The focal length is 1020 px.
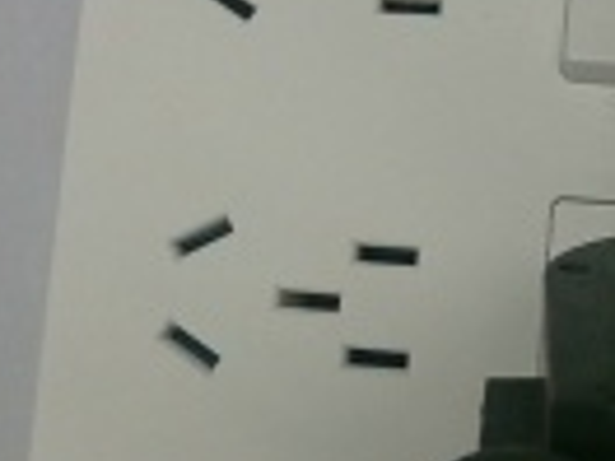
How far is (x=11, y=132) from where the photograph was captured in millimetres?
170

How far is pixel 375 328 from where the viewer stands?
0.408 ft

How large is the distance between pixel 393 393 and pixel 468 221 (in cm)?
2.3

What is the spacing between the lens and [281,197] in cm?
13.0

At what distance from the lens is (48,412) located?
13.7 centimetres

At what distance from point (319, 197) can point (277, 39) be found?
0.021 m

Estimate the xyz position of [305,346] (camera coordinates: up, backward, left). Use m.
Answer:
(-0.014, -0.127, 0.000)

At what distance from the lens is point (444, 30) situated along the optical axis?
0.414 ft

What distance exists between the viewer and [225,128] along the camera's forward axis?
13.4 cm

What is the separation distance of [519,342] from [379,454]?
2.2 centimetres

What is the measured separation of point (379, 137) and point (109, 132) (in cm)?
3.5

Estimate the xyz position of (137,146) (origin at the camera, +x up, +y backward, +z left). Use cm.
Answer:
(1.1, -13.7, 2.0)

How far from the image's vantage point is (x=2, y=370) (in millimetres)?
166

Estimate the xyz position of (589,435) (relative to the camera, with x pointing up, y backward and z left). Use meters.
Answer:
(-0.015, -0.073, -0.021)

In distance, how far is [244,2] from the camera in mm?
135

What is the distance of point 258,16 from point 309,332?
41mm

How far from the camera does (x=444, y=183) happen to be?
0.406ft
